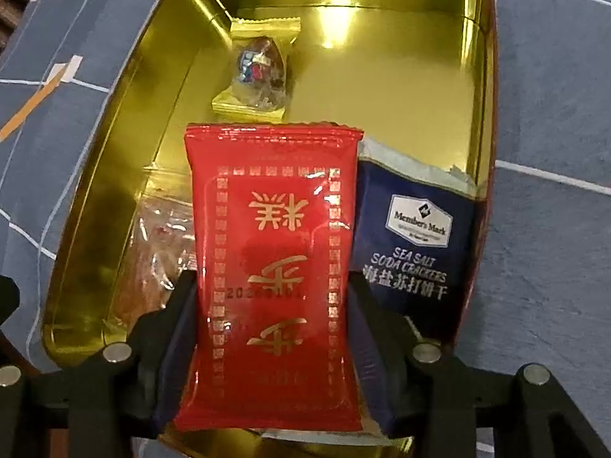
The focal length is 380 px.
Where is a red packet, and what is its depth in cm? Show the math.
Position in the image: (272, 246)
Edges: (197, 277), (347, 277)
Apparent span = 347 - 197 = 150 px
Real span: about 4.6 cm
Depth = focal length * real span / apparent span = 380 * 4.6 / 150 = 11.7 cm
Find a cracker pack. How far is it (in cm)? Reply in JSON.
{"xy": [415, 240], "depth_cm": 13.6}
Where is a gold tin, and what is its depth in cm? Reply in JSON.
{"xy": [166, 97], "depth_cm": 21.9}
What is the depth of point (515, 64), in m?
0.163
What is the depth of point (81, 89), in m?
0.269
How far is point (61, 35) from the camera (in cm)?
33.1
